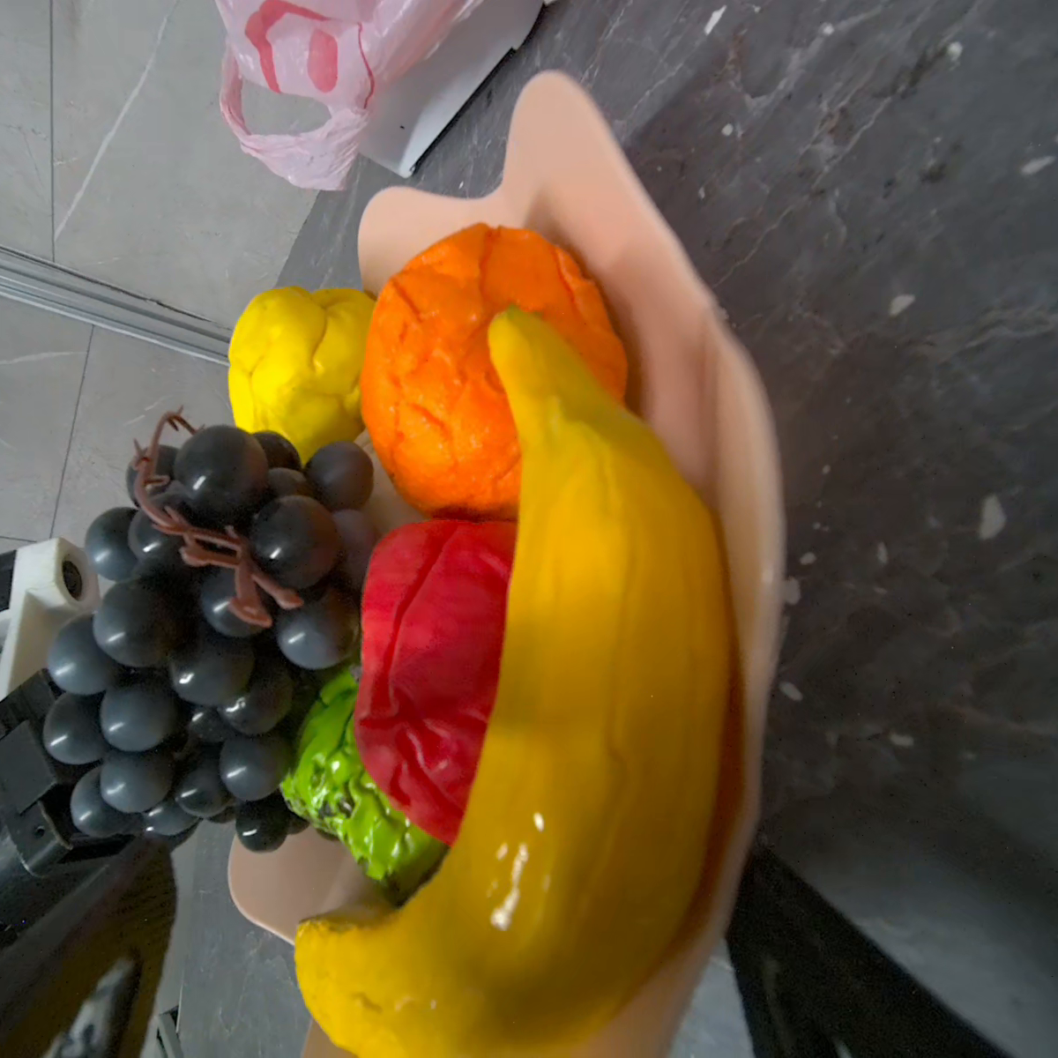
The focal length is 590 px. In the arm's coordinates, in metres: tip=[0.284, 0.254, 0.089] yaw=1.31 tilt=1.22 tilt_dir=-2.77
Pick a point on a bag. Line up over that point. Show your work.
Bag: pixel (324, 49)
Going straight down, the gripper lands at: (744, 841)
Error right in the picture ≈ -0.042 m
Error up in the picture ≈ 0.235 m
Picture right, in the arm's axes = (cos(yaw), sin(yaw)) = (cos(1.31), sin(1.31)) = (0.258, 0.966)
Picture up, in the arm's axes = (-sin(yaw), cos(yaw)) = (-0.966, 0.258)
Move = error right × picture right + error up × picture up = -0.042 × (0.258, 0.966) + 0.235 × (-0.966, 0.258) = (-0.238, 0.020) m
Target = tip + move = (0.284, 0.254) + (-0.238, 0.020) = (0.046, 0.274) m
Length of the move = √((-0.238)² + 0.020²) = 0.239 m
Lined up before the move (within 0.02 m)? 0.239 ≥ 0.02, so no
